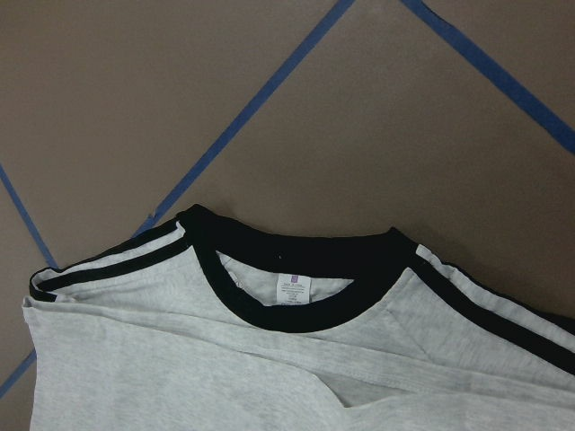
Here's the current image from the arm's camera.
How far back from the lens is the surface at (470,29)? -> 263 millimetres
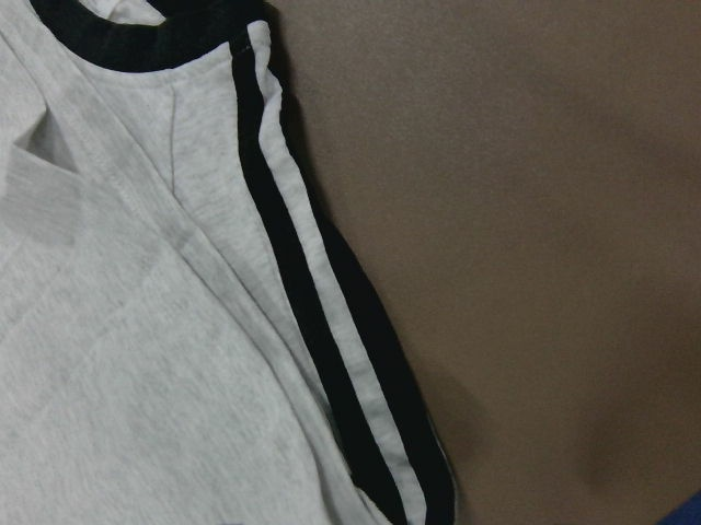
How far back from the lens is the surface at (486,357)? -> 162 millimetres
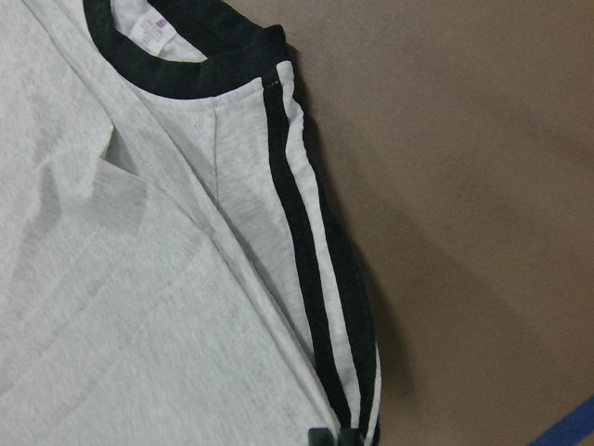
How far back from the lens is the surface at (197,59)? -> 236 millimetres
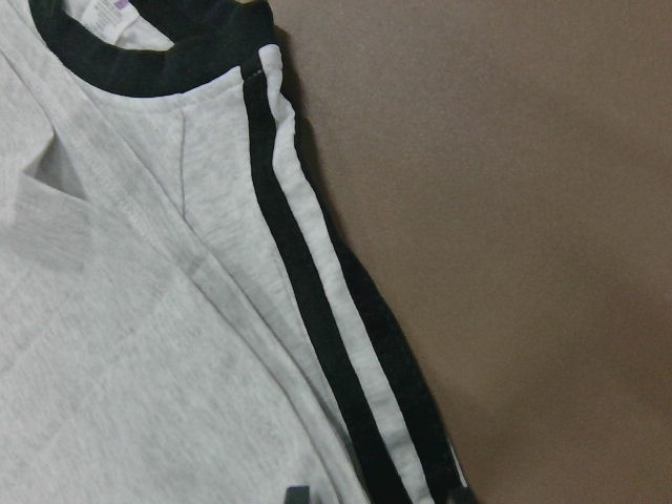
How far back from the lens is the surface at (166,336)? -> 191 millimetres
